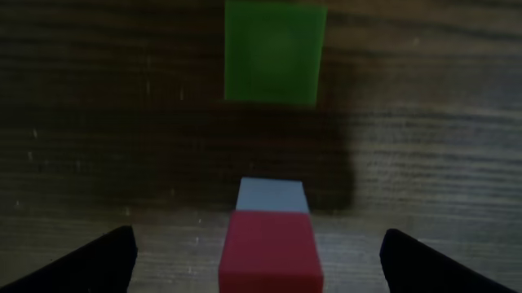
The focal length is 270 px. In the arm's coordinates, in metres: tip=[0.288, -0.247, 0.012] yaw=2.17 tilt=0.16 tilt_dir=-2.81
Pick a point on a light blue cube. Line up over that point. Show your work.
Light blue cube: at (273, 195)
Going straight down, the gripper lands at: (256, 211)
Gap right in the picture ≈ 0.006 m
Gap up in the picture ≈ 0.016 m
Picture right, in the arm's axes = (cos(yaw), sin(yaw)) = (cos(2.17), sin(2.17)) = (-0.564, 0.826)
Picture up, in the arm's axes = (-sin(yaw), cos(yaw)) = (-0.826, -0.564)
Move = gap right · picture right + gap up · picture up = 0.006 · (-0.564, 0.826) + 0.016 · (-0.826, -0.564) = (-0.017, -0.004) m
Target = tip + move = (0.288, -0.247) + (-0.017, -0.004) = (0.271, -0.251) m
Distance to move = √((-0.017)² + (-0.004)²) = 0.017 m
Already lined up (within 0.02 m)? 0.017 < 0.02, so yes
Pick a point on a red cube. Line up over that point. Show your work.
Red cube: at (271, 252)
Going straight down, the gripper lands at: (256, 211)
Gap right in the picture ≈ 0.004 m
Gap up in the picture ≈ 0.015 m, ignoring height (the point only appears below the landing spot because of the viewpoint)
Picture right, in the arm's axes = (cos(yaw), sin(yaw)) = (cos(2.17), sin(2.17)) = (-0.564, 0.826)
Picture up, in the arm's axes = (-sin(yaw), cos(yaw)) = (-0.826, -0.564)
Move = gap right · picture right + gap up · picture up = 0.004 · (-0.564, 0.826) + 0.015 · (-0.826, -0.564) = (-0.015, -0.005) m
Target = tip + move = (0.288, -0.247) + (-0.015, -0.005) = (0.273, -0.252) m
Distance to move = √((-0.015)² + (-0.005)²) = 0.016 m
Already lined up (within 0.02 m)? 0.016 < 0.02, so yes
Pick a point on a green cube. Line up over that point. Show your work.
Green cube: at (274, 51)
Going straight down, the gripper lands at: (256, 211)
Gap right in the picture ≈ 0.005 m
Gap up in the picture ≈ 0.067 m
Picture right, in the arm's axes = (cos(yaw), sin(yaw)) = (cos(2.17), sin(2.17)) = (-0.564, 0.826)
Picture up, in the arm's axes = (-sin(yaw), cos(yaw)) = (-0.826, -0.564)
Move = gap right · picture right + gap up · picture up = 0.005 · (-0.564, 0.826) + 0.067 · (-0.826, -0.564) = (-0.058, -0.034) m
Target = tip + move = (0.288, -0.247) + (-0.058, -0.034) = (0.230, -0.281) m
Distance to move = √((-0.058)² + (-0.034)²) = 0.067 m
Already lined up (within 0.02 m)? 0.067 ≥ 0.02, so no
